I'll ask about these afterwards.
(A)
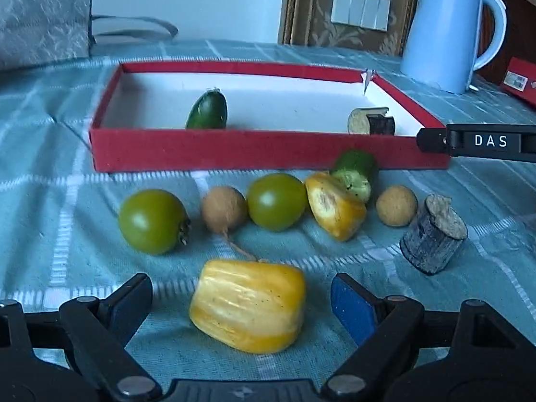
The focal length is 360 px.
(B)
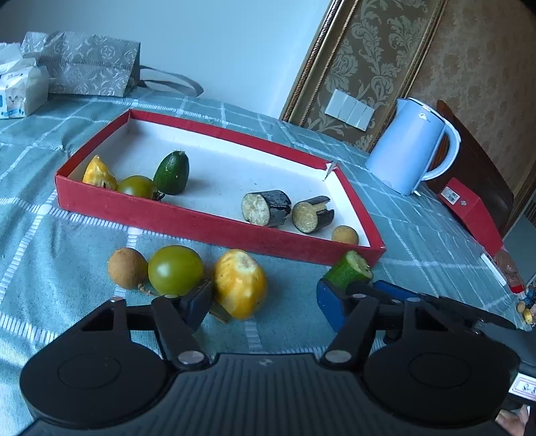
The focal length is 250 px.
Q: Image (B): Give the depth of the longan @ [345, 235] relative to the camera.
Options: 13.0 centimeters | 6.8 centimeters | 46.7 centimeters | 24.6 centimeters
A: 24.6 centimeters
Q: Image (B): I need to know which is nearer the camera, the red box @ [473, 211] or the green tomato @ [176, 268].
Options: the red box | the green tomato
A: the green tomato
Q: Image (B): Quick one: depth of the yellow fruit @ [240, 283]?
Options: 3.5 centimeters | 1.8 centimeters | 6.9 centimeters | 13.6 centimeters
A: 13.6 centimeters
